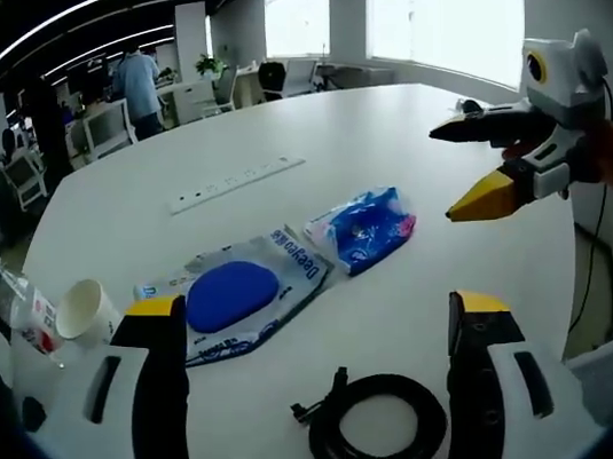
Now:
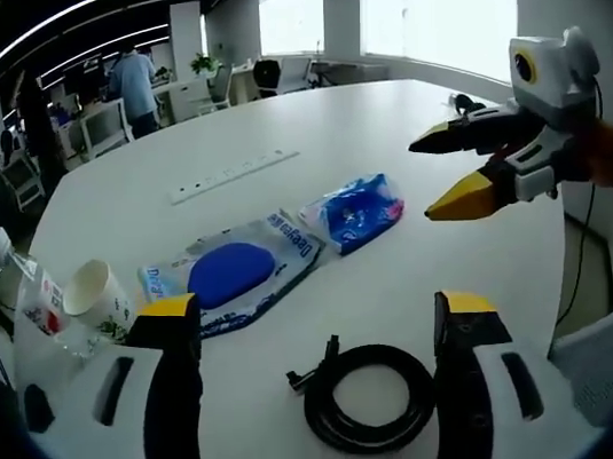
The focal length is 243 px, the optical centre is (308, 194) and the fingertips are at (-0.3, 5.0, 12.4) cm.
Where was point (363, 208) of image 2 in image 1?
[373, 225]
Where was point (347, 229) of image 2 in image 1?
[356, 248]
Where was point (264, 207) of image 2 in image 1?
[267, 220]
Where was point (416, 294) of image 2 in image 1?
[428, 316]
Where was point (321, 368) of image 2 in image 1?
[327, 399]
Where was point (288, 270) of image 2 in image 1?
[293, 294]
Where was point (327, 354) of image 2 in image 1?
[334, 386]
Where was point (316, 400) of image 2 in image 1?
[322, 432]
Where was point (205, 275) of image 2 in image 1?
[205, 295]
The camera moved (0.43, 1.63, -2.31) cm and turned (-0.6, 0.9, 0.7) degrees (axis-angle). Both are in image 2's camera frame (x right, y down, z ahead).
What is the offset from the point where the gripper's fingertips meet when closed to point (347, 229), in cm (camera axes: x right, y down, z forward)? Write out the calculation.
Same point in image 1: (356, 248)
Lens distortion: small
Corrected for the turn = (356, 248) rotated by (0.6, -0.9, -0.7) degrees = (353, 245)
Shift in y = 245 - 229 = 16 px
Pixels from centre = 245 - 194 = 51 px
Depth = (focal length * move down - pixels from centre * move ahead) / shift = (243 * 1.63 - 51 * (-2.31)) / 16 = (396.09 - (-117.81)) / 16 = 513.9 / 16 = 32.1 cm
Right of the camera = (x - centre x) * depth / focal length = (347 - 308) * 32.1 / 243 = 5.2 cm
Down from the camera = (y - centre y) * depth / focal length = (229 - 194) * 32.1 / 243 = 4.6 cm
Offset = (right, down, depth) - fingertips = (5.2, 4.6, 32.1) - (-0.3, 5.0, 12.4) = (5.5, -0.4, 19.7) cm
Is that point where the fingertips would close? no
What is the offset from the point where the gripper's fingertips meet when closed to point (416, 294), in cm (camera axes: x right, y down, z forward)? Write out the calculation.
Same point in image 1: (428, 316)
Lens distortion: too large to triangulate
Estimated depth ≈ 23.4 cm
Right of the camera ≈ 11.9 cm
Down from the camera ≈ 11.1 cm
Offset = (right, down, depth) - fingertips = (11.9, 11.1, 23.4) - (-0.3, 5.0, 12.4) = (12.2, 6.1, 11.0) cm
Is that point where the fingertips would close? no
